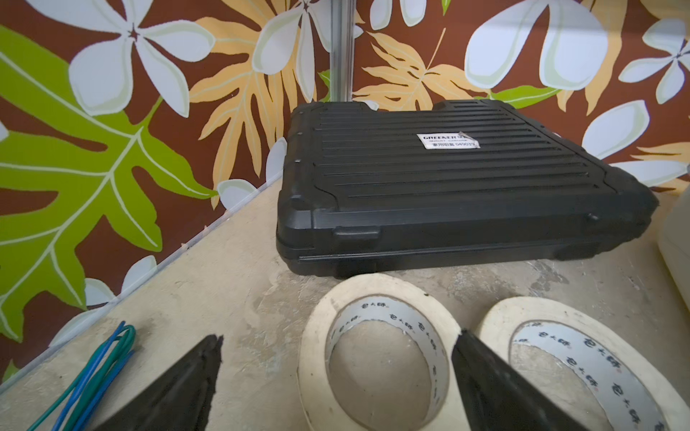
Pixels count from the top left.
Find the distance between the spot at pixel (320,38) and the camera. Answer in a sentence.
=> The z-distance from the camera to the spot at pixel (320,38) is 447mm.
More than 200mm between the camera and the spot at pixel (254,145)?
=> Yes
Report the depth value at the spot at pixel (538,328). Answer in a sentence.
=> The depth of the spot at pixel (538,328) is 182mm.
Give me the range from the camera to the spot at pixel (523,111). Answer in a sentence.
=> The distance between the camera and the spot at pixel (523,111) comes out to 421mm.
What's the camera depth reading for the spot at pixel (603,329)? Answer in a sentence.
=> From the viewpoint of this photo, the spot at pixel (603,329) is 172mm away.
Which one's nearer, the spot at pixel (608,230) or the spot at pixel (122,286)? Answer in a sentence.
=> In the depth comparison of the spot at pixel (608,230) and the spot at pixel (122,286), the closer one is the spot at pixel (608,230).
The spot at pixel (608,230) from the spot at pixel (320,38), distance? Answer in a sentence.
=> The 3D distance between the spot at pixel (608,230) and the spot at pixel (320,38) comes to 483mm.
